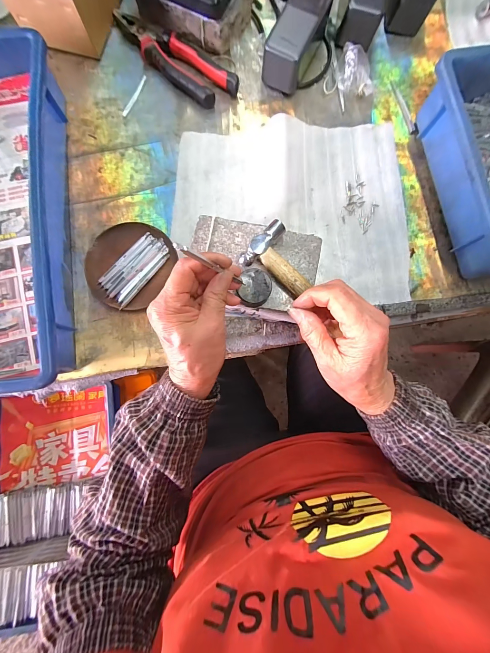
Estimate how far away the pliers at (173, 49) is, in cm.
40.1
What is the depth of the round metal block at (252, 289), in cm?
29.6
